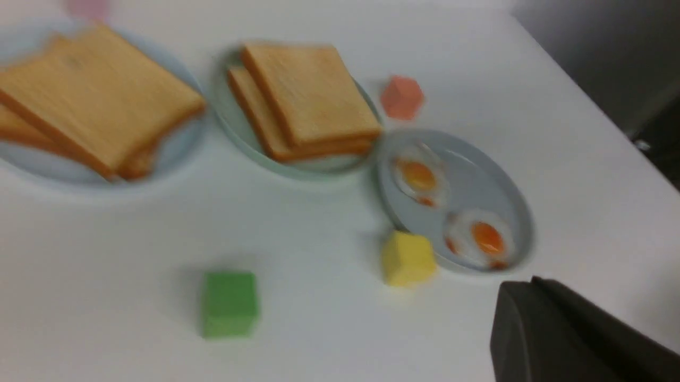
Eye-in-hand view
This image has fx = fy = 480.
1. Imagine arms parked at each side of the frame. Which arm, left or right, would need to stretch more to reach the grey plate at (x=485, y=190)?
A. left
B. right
A
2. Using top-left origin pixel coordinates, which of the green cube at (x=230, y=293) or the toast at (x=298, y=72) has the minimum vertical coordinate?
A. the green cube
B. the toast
B
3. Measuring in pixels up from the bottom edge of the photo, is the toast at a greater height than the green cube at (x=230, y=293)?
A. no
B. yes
B
